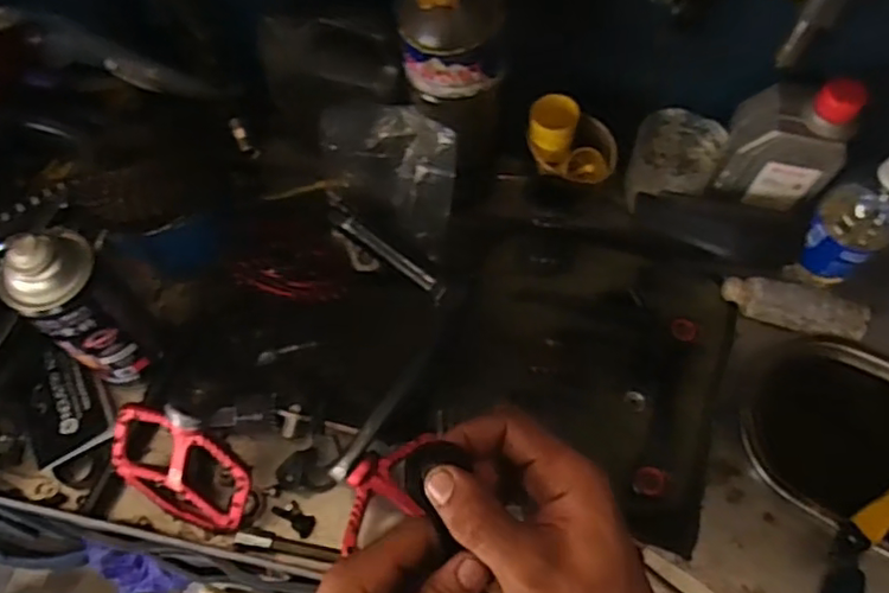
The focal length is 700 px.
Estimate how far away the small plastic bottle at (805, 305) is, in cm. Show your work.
Edges: (721, 291), (870, 320)
Real size ≈ 13.1 cm
Apparent size = √((870 - 721)² + (320 - 291)²) = 152 px
Distance from the camera = focal length × real size / apparent size = 700 × 13.1 / 152 = 60.3 cm
